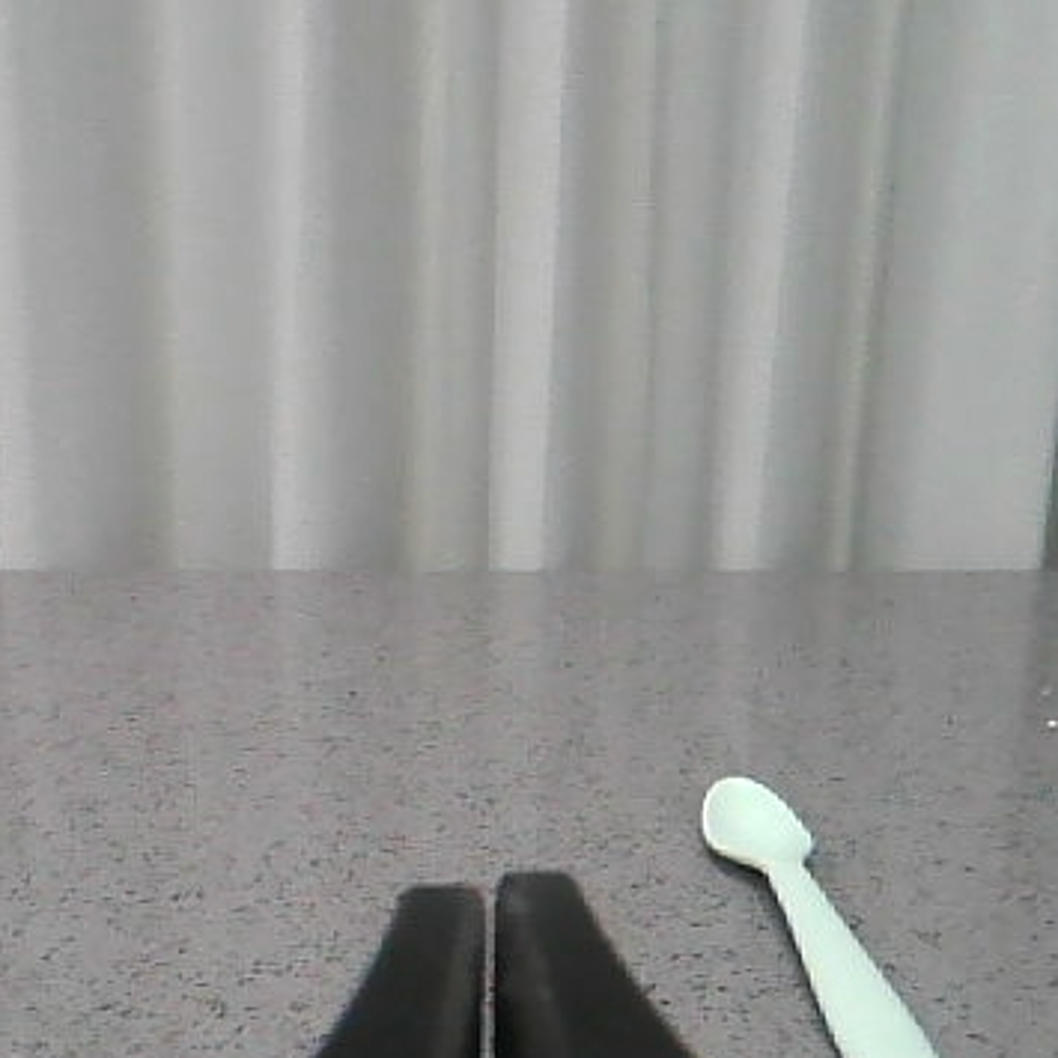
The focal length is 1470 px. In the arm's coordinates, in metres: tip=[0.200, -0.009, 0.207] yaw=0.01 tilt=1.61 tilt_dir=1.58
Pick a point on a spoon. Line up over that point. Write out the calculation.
Spoon: at (827, 943)
Going straight down, the gripper lands: below the image
Error right in the image ~ 0.101 m
Error up in the image ~ 0.239 m
Image right, in the arm's axes = (cos(yaw), sin(yaw)) = (cos(0.01), sin(0.01)) = (1.000, 0.010)
Image up, in the arm's axes = (-sin(yaw), cos(yaw)) = (-0.010, 1.000)
Move = error right * image right + error up * image up = 0.101 * (1.000, 0.010) + 0.239 * (-0.010, 1.000) = (0.099, 0.240) m
Target = tip + move = (0.200, -0.009) + (0.099, 0.240) = (0.299, 0.231) m
Length of the move = sqrt(0.099**2 + 0.240**2) = 0.260 m
Already lined up (within 0.02 m)? 0.260 >= 0.02, so no
